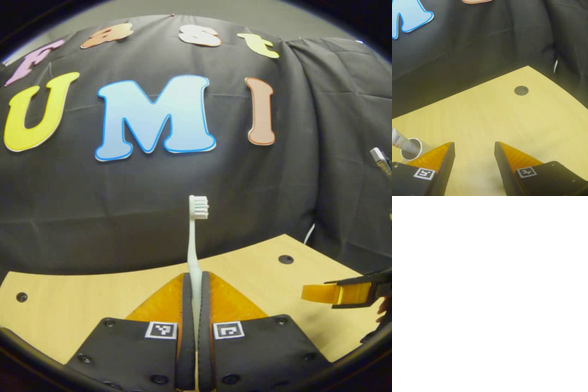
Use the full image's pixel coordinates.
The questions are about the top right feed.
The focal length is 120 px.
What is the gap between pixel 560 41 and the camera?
47.6cm

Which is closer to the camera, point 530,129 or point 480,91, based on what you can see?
point 530,129

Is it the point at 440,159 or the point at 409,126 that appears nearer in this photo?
the point at 440,159

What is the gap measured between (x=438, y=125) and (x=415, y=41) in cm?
40.5

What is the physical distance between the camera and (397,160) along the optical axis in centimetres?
23.6

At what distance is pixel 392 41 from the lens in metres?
0.289

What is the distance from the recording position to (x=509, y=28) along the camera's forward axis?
43.9 cm

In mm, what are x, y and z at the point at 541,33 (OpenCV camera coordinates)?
(310, -398, 488)

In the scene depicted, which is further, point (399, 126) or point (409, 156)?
point (399, 126)

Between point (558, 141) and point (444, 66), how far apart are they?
52.8 cm

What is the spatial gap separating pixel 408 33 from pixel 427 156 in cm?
50.7

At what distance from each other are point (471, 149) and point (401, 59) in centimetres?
49.8

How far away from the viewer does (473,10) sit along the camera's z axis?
13.30 inches

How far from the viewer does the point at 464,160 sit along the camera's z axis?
24.8 centimetres

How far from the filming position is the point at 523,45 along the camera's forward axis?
1.684 feet

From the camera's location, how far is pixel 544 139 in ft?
0.841

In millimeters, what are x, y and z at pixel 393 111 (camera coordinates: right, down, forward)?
(-569, 103, 489)
